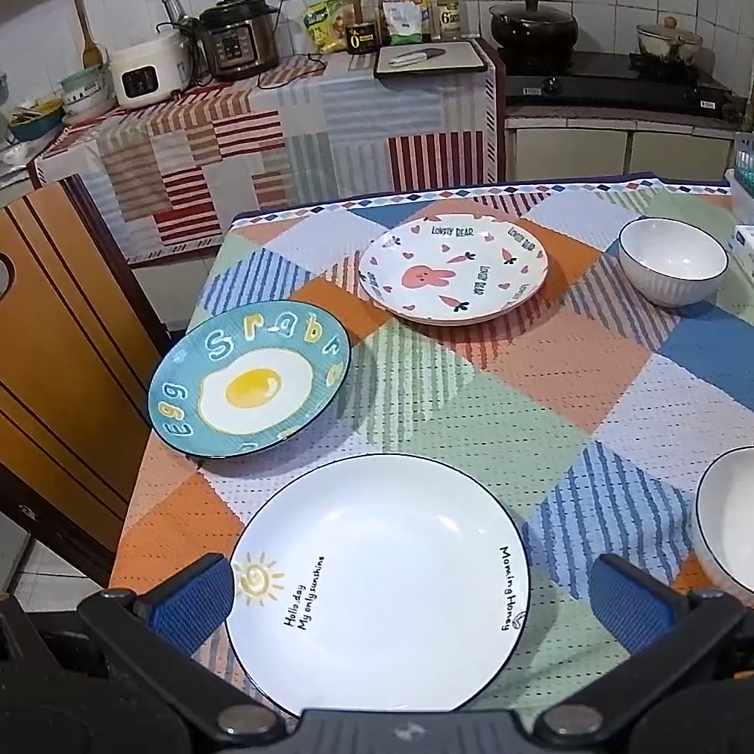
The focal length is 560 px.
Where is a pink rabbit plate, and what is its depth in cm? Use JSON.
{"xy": [453, 268], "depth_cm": 59.4}
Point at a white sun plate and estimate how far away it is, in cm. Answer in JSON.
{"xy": [377, 584], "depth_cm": 37.4}
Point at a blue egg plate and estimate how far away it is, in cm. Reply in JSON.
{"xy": [250, 377], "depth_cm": 51.7}
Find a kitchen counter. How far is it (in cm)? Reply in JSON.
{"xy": [326, 86], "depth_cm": 118.8}
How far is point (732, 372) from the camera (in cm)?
46.3
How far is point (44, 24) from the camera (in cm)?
120.4
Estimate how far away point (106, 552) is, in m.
0.61
